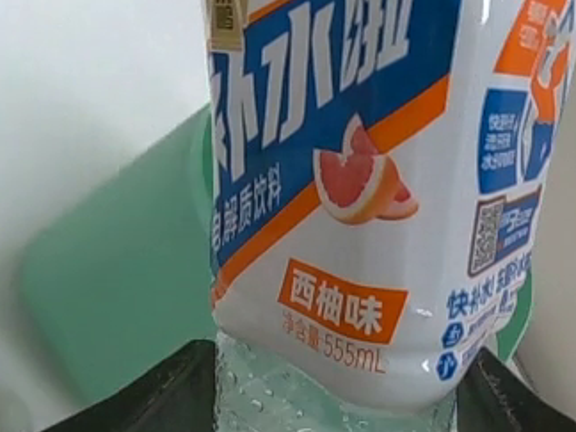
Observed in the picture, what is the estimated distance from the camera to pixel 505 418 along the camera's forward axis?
0.10 meters

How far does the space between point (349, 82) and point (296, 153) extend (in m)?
0.01

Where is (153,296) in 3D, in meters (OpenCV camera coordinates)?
(-0.063, 0.038, 0.337)

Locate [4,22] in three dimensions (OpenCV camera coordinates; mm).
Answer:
(-200, -136, 531)

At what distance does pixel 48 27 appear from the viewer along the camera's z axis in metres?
0.55

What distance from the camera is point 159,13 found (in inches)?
24.32

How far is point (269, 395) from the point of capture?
0.14 metres

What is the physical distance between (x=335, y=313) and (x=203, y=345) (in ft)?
0.12

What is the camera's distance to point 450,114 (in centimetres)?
10.1

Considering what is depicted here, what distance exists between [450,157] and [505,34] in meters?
0.02

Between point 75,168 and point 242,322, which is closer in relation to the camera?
point 242,322

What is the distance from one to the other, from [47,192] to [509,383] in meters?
0.46

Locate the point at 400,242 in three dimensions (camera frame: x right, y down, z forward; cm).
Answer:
(1.8, 0.4, 10.7)

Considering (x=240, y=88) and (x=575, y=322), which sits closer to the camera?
(x=240, y=88)

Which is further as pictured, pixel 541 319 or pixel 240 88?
pixel 541 319

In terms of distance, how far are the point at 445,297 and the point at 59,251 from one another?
1.134ft

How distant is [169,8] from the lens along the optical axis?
0.63 meters

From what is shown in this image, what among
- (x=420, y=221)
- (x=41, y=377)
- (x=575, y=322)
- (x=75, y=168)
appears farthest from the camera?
(x=575, y=322)

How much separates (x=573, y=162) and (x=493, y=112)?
0.63 metres

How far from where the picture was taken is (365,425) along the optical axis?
4.94 inches

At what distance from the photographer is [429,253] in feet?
0.35

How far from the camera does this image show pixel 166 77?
0.60 meters

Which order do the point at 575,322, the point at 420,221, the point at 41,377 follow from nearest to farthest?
the point at 420,221 → the point at 41,377 → the point at 575,322
